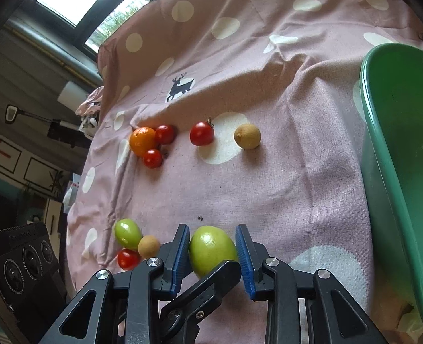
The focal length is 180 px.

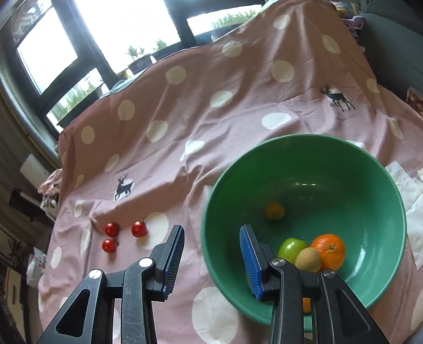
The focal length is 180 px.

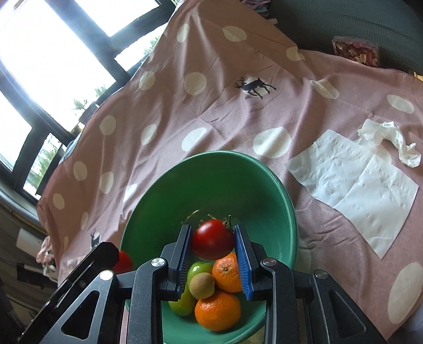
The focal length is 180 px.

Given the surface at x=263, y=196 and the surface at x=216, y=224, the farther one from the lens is the surface at x=263, y=196.
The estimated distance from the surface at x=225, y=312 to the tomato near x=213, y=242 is 81 mm.
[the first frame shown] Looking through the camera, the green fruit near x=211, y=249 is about 104 mm away.
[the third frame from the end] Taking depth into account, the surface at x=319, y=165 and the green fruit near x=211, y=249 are 94 mm apart.
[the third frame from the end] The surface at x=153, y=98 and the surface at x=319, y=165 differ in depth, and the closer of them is the surface at x=319, y=165.
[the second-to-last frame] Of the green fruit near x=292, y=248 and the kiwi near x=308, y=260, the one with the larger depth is the green fruit.
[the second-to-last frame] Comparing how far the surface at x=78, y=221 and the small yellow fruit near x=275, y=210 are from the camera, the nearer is the small yellow fruit near x=275, y=210.
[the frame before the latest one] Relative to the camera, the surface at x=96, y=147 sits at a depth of 534 mm.
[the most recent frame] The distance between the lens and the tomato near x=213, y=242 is 105 mm.
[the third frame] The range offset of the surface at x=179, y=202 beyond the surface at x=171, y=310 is 79 mm.
